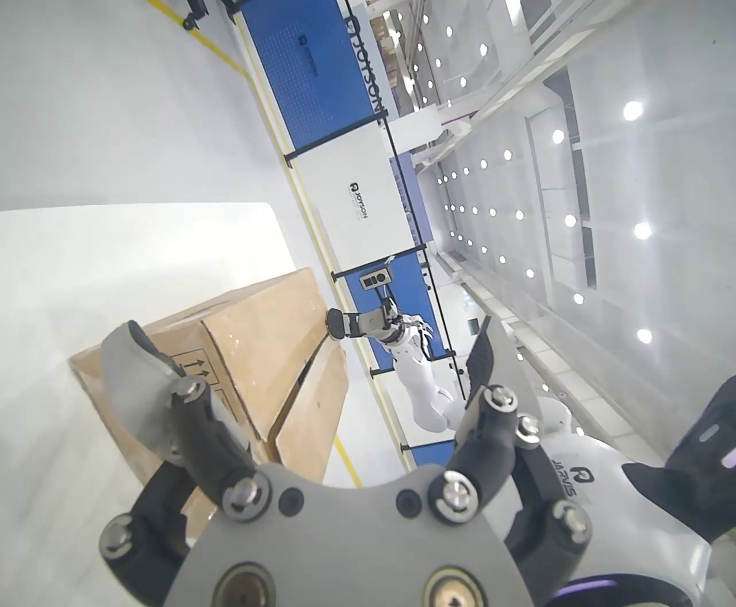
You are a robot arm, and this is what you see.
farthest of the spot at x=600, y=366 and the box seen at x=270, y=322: the spot at x=600, y=366
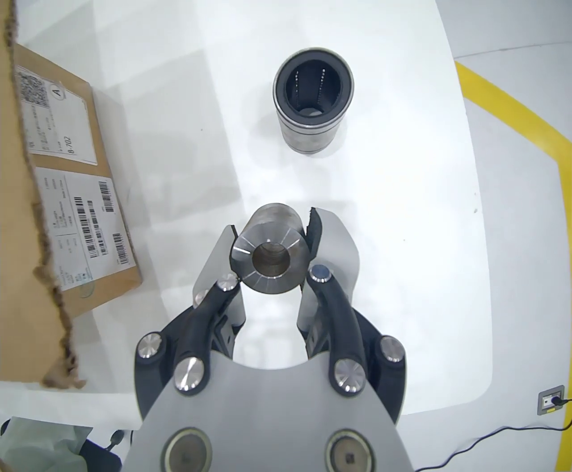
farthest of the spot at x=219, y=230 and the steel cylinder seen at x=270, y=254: the spot at x=219, y=230
